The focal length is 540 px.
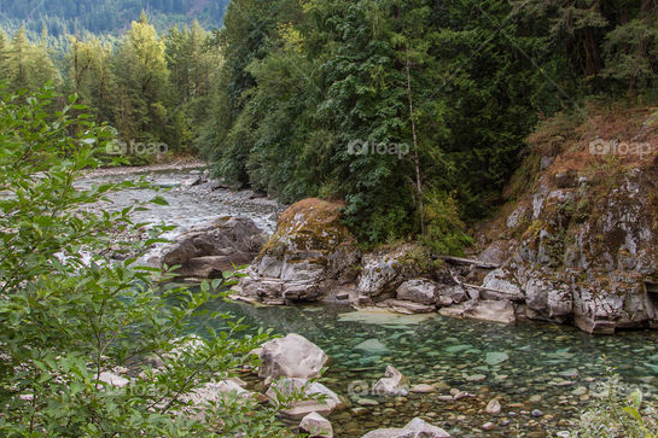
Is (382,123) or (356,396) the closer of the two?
(356,396)

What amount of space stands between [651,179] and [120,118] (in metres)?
58.6

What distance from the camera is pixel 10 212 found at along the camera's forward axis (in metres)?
2.77

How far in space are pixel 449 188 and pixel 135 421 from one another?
16654 millimetres

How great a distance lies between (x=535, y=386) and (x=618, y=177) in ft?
20.7

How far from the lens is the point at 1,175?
260 cm

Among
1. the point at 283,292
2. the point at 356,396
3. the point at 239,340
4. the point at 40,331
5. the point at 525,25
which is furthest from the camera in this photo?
the point at 525,25

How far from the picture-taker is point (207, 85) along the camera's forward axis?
69.6m

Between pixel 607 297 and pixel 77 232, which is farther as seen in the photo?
pixel 607 297

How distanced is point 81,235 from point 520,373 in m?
8.85

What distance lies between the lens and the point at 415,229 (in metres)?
17.1

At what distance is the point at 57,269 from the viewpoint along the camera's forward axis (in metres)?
2.65

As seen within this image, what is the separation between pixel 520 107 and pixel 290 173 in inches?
414

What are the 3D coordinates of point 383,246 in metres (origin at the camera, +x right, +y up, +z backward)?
(1.72, -0.82, -16.88)

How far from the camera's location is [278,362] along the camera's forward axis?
10345 mm

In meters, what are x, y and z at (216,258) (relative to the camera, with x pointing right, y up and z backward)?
(-3.88, -1.33, -19.32)

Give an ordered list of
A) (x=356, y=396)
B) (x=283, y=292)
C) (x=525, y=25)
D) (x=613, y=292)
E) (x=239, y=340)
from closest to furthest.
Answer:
(x=239, y=340)
(x=356, y=396)
(x=613, y=292)
(x=283, y=292)
(x=525, y=25)

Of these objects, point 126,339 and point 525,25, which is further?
point 525,25

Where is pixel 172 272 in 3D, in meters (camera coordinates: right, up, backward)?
(-0.88, -0.29, -3.14)

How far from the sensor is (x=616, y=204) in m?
12.5

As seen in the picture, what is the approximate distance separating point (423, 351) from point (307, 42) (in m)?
13.1

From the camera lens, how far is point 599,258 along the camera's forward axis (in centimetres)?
1232

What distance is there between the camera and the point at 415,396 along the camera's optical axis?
929cm
